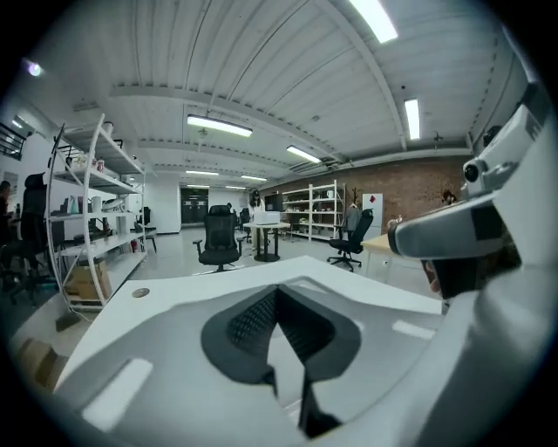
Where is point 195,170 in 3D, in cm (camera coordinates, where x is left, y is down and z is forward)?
(231.3, -145.7, 317.0)

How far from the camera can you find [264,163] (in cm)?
321.9

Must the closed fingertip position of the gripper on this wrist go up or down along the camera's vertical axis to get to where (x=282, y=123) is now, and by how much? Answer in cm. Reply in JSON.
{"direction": "up", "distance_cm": 153.2}

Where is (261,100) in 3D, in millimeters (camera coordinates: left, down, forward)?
(209, -1521, 1281)

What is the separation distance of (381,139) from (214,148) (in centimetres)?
331.6

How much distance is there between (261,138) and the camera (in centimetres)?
223.1

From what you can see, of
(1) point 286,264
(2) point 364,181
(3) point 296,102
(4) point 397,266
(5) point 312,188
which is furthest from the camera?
(5) point 312,188

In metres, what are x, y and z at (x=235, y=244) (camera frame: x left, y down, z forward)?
(0.478, 0.245, 1.412)

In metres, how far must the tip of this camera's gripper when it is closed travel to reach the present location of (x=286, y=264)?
0.31

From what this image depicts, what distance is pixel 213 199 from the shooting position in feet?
13.76

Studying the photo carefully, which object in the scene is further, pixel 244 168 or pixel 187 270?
pixel 244 168

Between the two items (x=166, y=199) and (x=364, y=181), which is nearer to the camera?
(x=364, y=181)

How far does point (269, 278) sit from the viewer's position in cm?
31.2

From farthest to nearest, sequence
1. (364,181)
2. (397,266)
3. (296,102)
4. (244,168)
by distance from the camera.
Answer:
1. (244,168)
2. (364,181)
3. (397,266)
4. (296,102)

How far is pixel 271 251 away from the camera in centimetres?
253.3

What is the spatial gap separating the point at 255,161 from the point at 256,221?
1.94 meters

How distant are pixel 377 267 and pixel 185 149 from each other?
3.92 metres

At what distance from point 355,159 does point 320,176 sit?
1056mm

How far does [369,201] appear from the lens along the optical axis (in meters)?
2.18

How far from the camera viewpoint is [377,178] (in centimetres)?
237.4

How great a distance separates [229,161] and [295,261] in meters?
3.70

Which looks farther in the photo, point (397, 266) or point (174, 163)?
point (174, 163)

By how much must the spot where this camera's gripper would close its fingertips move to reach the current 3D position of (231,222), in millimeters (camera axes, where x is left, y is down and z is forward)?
(530, -61, 1293)

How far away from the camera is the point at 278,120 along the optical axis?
1.64m

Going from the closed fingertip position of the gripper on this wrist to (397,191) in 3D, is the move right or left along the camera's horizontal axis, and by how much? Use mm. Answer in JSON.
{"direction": "right", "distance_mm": 2365}

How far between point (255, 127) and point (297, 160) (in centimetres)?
167.7

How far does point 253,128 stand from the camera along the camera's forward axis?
6.232ft
